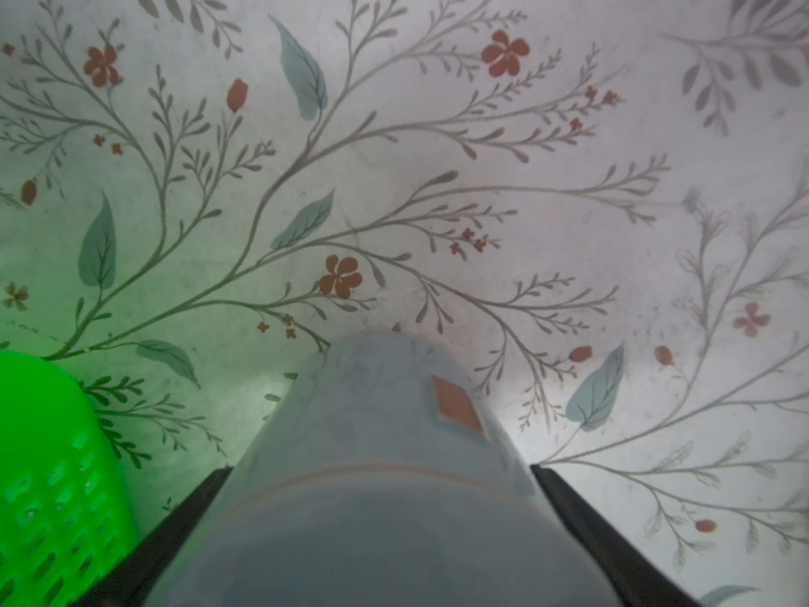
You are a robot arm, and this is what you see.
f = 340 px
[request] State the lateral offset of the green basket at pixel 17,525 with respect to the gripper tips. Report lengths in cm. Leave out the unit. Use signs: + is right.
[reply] -9.8
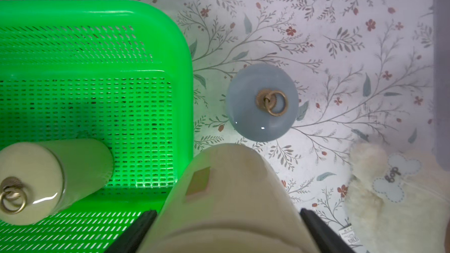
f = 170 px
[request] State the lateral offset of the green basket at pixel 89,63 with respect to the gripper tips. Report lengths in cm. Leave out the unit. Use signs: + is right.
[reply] -20.9
